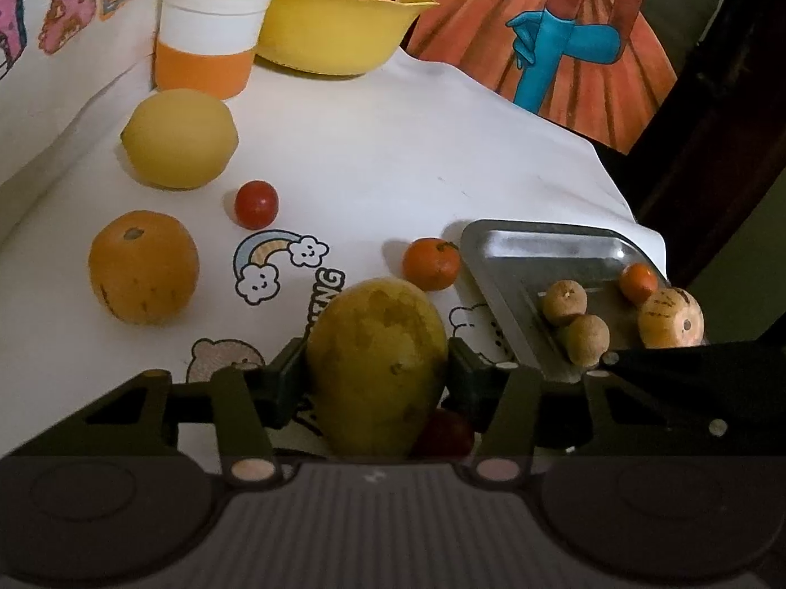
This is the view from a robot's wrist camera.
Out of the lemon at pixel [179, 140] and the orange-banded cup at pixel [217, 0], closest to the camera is the lemon.
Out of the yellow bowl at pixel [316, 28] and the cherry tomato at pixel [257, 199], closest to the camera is the cherry tomato.
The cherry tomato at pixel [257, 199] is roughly 23 mm across.
